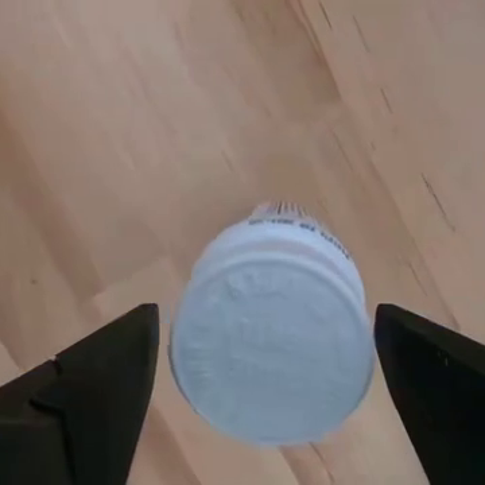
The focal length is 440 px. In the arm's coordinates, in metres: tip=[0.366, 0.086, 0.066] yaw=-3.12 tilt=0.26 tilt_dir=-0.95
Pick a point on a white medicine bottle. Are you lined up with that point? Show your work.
White medicine bottle: pixel (270, 328)
Spot straight below the gripper: (272, 320)
Error right in the image ≈ 0.000 m
Error up in the image ≈ 0.005 m
Image right, in the arm's axes = (cos(yaw), sin(yaw)) = (cos(-3.12), sin(-3.12)) = (-1.000, -0.022)
Image up, in the arm's axes = (-sin(yaw), cos(yaw)) = (0.022, -1.000)
Move = error right × image right + error up × image up = 0.000 × (-1.000, -0.022) + 0.005 × (0.022, -1.000) = (0.000, -0.005) m
New position = tip + move = (0.366, 0.086) + (0.000, -0.005) = (0.366, 0.081) m
Distance to move = √(0.000² + (-0.005)²) = 0.005 m
Lined up (within 0.02 m)? 0.005 < 0.02, so yes
